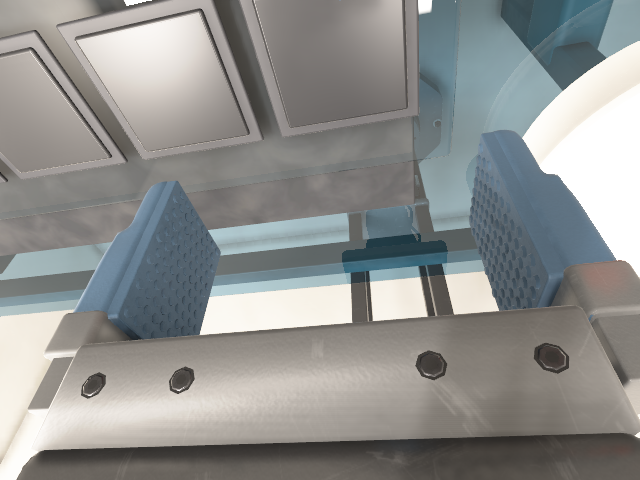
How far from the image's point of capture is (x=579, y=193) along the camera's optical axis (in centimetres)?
29.7

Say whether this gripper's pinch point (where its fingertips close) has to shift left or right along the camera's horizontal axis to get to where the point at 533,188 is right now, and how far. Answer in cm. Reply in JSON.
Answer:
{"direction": "right", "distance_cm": 4.7}

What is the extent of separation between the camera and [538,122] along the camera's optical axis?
0.308m

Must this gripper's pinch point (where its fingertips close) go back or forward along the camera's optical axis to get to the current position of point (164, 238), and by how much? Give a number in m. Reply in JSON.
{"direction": "back", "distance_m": 0.017}

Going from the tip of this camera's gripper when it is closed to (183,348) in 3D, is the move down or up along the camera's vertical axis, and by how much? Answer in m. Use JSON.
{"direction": "down", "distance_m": 0.034}

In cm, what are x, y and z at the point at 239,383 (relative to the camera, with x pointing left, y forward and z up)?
(1.4, 6.5, -2.5)

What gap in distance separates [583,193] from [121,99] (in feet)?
1.190

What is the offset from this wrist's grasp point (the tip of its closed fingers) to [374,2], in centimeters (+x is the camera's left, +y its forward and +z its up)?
(-3.0, 10.0, 13.2)

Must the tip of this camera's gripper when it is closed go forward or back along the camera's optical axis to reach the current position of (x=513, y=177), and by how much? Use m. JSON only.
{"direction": "back", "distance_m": 0.036}

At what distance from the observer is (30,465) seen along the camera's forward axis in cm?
6.2

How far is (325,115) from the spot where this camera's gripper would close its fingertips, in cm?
17.7

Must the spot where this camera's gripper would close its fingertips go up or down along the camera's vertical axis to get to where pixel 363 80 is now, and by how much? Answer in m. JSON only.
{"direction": "up", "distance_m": 0.100}

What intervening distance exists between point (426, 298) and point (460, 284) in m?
0.515

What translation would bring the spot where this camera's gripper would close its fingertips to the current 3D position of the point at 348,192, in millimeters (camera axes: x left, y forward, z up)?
(-24, 236, 33)

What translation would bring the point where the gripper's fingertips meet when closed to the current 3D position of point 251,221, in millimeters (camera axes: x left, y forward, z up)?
(76, 270, 6)

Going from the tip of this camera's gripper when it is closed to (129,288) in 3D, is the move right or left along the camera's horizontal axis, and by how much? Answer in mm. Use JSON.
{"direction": "left", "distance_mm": 52}

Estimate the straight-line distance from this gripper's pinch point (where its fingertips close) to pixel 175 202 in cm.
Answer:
5.1

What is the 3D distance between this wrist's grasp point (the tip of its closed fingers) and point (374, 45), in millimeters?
169

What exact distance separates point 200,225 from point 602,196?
0.314 meters

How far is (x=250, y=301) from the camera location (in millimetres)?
1353
